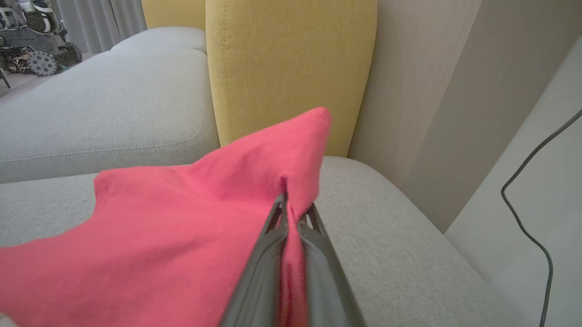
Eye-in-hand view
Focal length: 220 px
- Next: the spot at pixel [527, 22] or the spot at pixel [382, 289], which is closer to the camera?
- The spot at pixel [382, 289]
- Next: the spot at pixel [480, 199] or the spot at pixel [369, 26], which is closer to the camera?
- The spot at pixel [369, 26]
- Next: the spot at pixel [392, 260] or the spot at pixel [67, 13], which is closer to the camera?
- The spot at pixel [392, 260]
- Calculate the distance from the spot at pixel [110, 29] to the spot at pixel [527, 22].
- 372.9 cm
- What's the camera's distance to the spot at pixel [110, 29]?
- 255.9 cm
